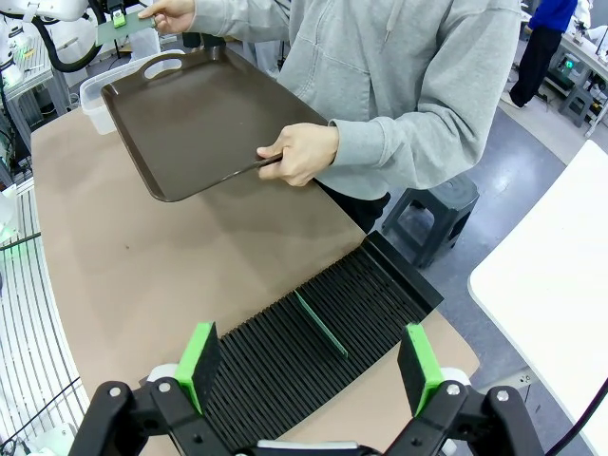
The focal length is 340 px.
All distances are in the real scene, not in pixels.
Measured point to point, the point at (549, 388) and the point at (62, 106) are 236.4 centimeters apart.
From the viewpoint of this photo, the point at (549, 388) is 49.4 centimeters away.
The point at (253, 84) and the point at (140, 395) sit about 68.1 centimeters from each other.
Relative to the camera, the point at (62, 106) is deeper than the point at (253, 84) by 84.4 centimeters.
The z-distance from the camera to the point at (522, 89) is 252.5 centimeters.
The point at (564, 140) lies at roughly 259.3 centimeters from the camera.
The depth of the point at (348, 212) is 80.5 centimeters.
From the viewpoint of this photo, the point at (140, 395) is 9.0 centimeters away.
